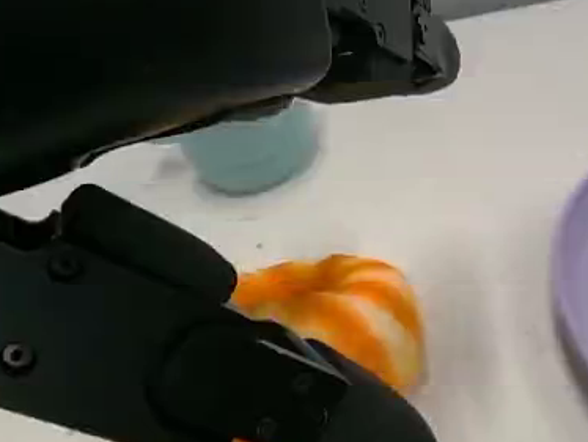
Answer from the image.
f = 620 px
**Question:** pixel column 497, row 38 further than 0.2 m from cam
Yes or no?
**Answer:** Yes

**Question:** pixel column 466, row 154 further than 0.6 m from cam
Yes or no?
**Answer:** No

**Question:** pixel column 478, row 436 further than 0.4 m from cam
Yes or no?
**Answer:** No

**Question:** the bread located at column 332, row 320 further than 0.46 m from cam
Yes or no?
**Answer:** No

**Question:** pixel column 417, row 115 further than 0.2 m from cam
Yes or no?
**Answer:** Yes

**Question:** pixel column 481, row 112 further than 0.2 m from cam
Yes or no?
**Answer:** Yes

**Question:** Tell me whether pixel column 562, row 232 is closer to the camera than pixel column 555, row 11. Yes or no?
**Answer:** Yes

**Question:** How far is it from pixel column 417, row 115 over to the bread located at column 332, row 320?
**Answer:** 0.193 m

